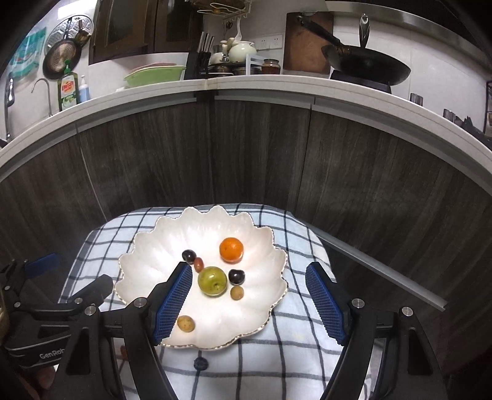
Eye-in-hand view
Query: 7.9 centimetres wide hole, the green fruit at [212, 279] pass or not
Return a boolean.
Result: True
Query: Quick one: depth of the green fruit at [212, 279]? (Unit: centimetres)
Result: 27.5 centimetres.
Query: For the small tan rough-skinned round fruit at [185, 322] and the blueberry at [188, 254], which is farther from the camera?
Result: The blueberry.
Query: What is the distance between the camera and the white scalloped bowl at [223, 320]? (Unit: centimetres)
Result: 26.0 centimetres.
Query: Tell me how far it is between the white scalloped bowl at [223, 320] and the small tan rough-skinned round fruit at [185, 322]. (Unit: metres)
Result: 0.060 metres.
